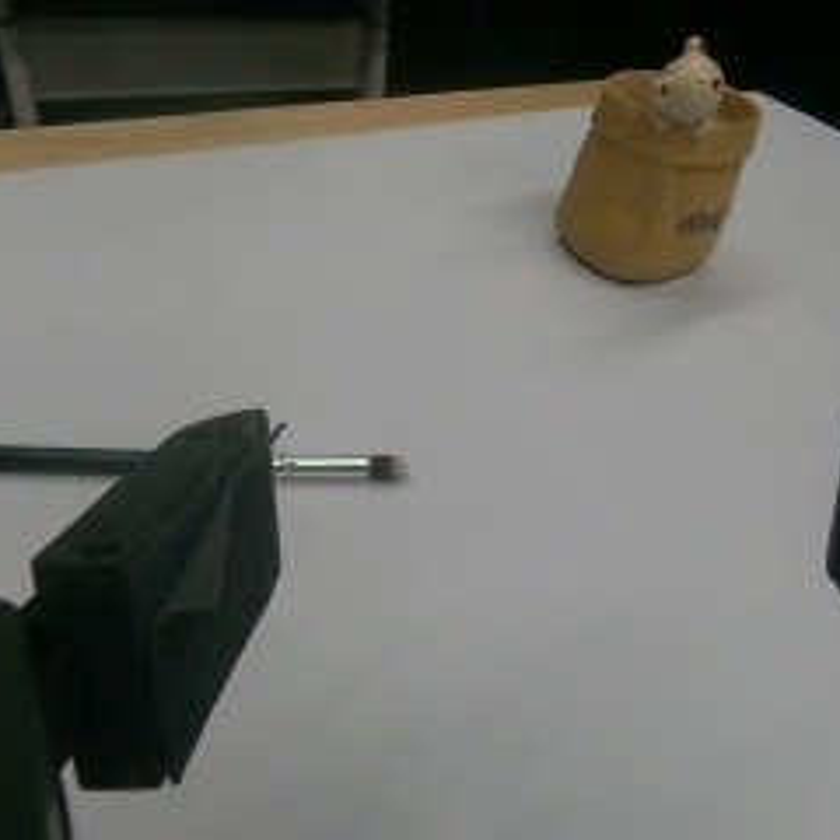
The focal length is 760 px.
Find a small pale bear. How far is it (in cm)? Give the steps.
Pixel: (687, 82)
Opposite edges: (656, 77), (724, 94)
Span in the image = sqrt((724 - 656)**2 + (94 - 77)**2) = 70 px
Physical span ~ 2.8 cm
Depth = focal length * physical span / span in the image = 760 * 2.8 / 70 = 30.4 cm
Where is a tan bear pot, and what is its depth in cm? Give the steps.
Pixel: (652, 183)
Opposite edges: (581, 152), (729, 204)
Span in the image = sqrt((729 - 581)**2 + (204 - 152)**2) = 157 px
Physical span ~ 7.4 cm
Depth = focal length * physical span / span in the image = 760 * 7.4 / 157 = 35.8 cm
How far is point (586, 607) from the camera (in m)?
0.221
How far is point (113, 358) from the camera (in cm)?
26.9
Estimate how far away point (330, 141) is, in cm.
44.1
